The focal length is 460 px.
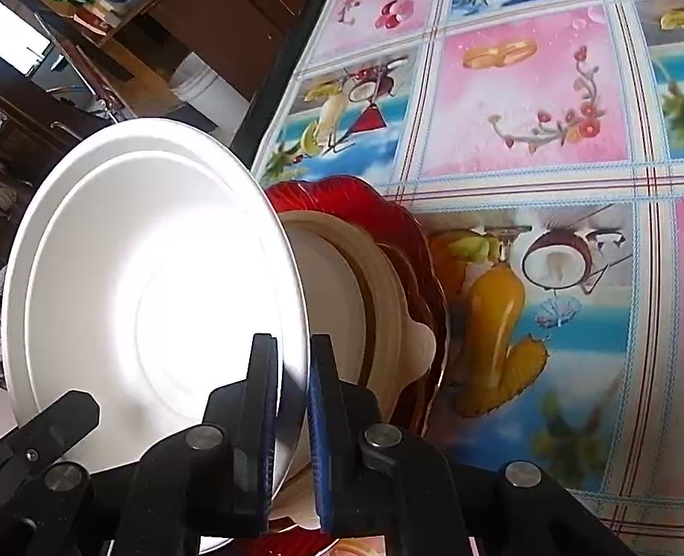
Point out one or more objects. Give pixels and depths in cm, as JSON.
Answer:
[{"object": "smaller white bowl", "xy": [342, 283], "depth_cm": 17.9}]

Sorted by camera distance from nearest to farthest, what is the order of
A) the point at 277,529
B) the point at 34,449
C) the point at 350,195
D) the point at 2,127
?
the point at 34,449, the point at 277,529, the point at 350,195, the point at 2,127

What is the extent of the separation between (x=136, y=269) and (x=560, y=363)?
0.610ft

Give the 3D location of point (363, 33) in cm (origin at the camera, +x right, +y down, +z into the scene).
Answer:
(2.4, -21.4, 36.6)

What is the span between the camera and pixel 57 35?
163.8 centimetres

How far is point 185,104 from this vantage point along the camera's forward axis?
2.014 m

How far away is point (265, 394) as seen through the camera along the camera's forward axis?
98 millimetres

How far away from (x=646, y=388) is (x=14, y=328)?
0.865 feet

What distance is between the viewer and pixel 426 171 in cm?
26.2

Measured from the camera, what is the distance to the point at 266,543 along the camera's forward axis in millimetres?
160

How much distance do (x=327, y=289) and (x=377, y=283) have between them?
19 millimetres

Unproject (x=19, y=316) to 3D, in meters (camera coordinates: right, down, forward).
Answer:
(-0.141, 0.021, 0.166)

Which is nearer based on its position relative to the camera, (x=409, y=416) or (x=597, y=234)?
(x=409, y=416)

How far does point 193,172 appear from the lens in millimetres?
154

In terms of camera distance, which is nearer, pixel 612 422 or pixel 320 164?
pixel 612 422

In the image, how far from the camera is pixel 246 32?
1.444 metres

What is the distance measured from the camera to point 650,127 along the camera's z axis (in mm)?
185

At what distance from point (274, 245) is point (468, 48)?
247 millimetres
